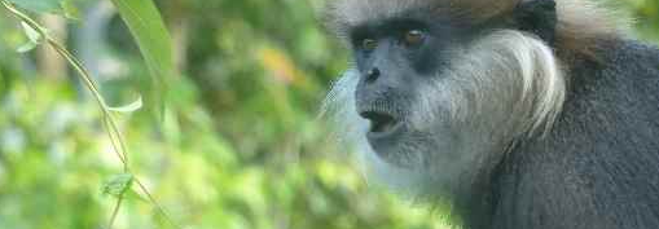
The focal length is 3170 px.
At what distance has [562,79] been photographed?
7.06m

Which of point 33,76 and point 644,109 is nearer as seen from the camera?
point 644,109

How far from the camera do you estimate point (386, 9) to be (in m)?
7.59

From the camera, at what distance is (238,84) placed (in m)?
19.6

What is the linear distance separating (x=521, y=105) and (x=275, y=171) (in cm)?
1190

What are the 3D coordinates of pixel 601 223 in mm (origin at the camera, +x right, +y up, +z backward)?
(541, -217, -6310)

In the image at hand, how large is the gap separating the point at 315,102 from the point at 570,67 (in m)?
12.1

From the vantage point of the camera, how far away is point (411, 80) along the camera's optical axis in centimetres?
741

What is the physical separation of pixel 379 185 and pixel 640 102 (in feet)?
4.06

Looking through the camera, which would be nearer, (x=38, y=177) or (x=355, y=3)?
(x=355, y=3)

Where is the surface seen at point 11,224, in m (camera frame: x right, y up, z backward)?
(-1.58, -0.54, -15.71)

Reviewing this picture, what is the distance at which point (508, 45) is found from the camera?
7358 millimetres

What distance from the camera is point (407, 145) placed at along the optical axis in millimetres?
7307

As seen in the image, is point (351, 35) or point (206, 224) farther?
point (206, 224)

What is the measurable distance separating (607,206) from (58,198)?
9601 millimetres

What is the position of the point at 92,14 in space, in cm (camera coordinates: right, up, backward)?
(-135, 57, -1810)

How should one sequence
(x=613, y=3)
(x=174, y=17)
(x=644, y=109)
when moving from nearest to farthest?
1. (x=644, y=109)
2. (x=613, y=3)
3. (x=174, y=17)

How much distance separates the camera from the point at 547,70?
7083 millimetres

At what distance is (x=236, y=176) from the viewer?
55.5 ft

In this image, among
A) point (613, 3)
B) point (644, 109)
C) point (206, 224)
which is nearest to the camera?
point (644, 109)

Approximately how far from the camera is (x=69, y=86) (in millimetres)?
17079

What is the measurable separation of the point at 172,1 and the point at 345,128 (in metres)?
9.94

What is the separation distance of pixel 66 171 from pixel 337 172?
3041 mm
